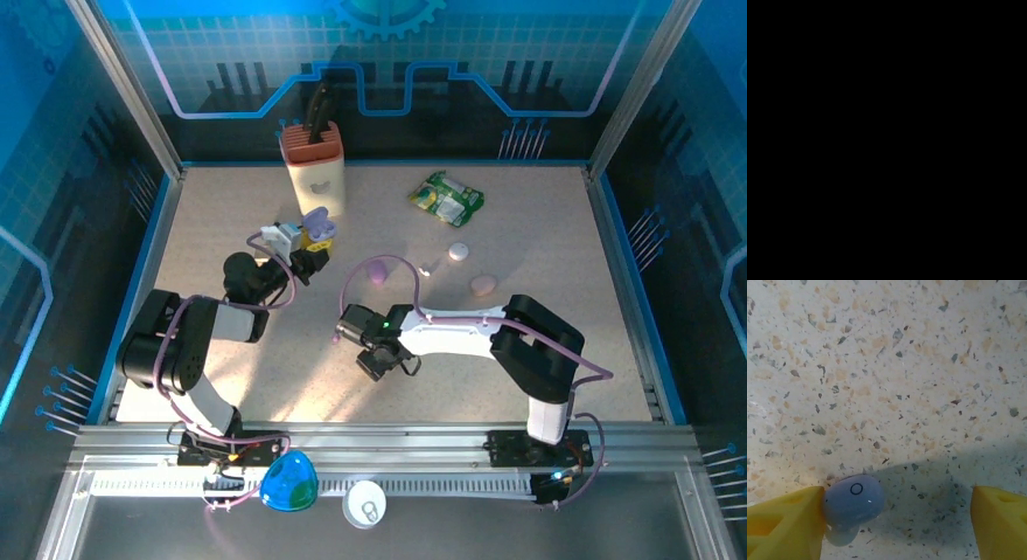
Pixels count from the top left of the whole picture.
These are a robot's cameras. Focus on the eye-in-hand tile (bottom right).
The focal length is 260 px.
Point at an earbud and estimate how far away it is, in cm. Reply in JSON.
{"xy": [853, 496], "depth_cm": 8.4}
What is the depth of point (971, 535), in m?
0.105
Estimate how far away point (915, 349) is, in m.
0.086
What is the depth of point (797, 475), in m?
0.092
